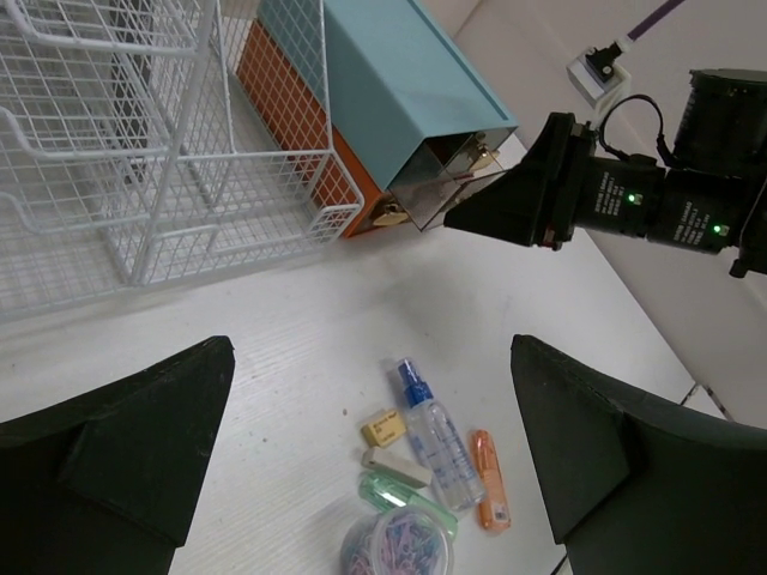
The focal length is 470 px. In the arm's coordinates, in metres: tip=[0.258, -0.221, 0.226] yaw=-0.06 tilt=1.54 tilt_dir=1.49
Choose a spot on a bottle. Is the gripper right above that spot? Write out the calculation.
Bottle: at (440, 449)
Where the gripper would land: (209, 496)
Gap right in the image ≈ 0.170 m
Gap up in the image ≈ 0.052 m
Image right, in the arm's axes = (cos(yaw), sin(yaw)) = (cos(-0.06), sin(-0.06)) = (0.998, -0.060)
Image up, in the arm's axes = (-sin(yaw), cos(yaw)) = (0.060, 0.998)
Move = gap right · image right + gap up · image up = 0.170 · (0.998, -0.060) + 0.052 · (0.060, 0.998) = (0.173, 0.042) m
Goal = tip + move = (0.258, -0.221) + (0.173, 0.042) = (0.431, -0.179) m
Distance to move = √(0.173² + 0.042²) = 0.178 m
Lined up (within 0.02 m)? 0.178 ≥ 0.02, so no
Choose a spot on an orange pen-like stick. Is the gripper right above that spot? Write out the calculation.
Orange pen-like stick: at (494, 509)
Where the gripper would land: (209, 496)
Gap right in the image ≈ 0.230 m
Gap up in the image ≈ 0.014 m (as if seen from straight overhead; perspective puts the point's pixel below the landing spot)
Image right, in the arm's axes = (cos(yaw), sin(yaw)) = (cos(-0.06), sin(-0.06)) = (0.998, -0.060)
Image up, in the arm's axes = (-sin(yaw), cos(yaw)) = (0.060, 0.998)
Move = gap right · image right + gap up · image up = 0.230 · (0.998, -0.060) + 0.014 · (0.060, 0.998) = (0.230, 0.000) m
Goal = tip + move = (0.258, -0.221) + (0.230, 0.000) = (0.488, -0.221) m
Distance to move = √(0.230² + 0.000²) = 0.230 m
Lined up (within 0.02 m)? 0.230 ≥ 0.02, so no
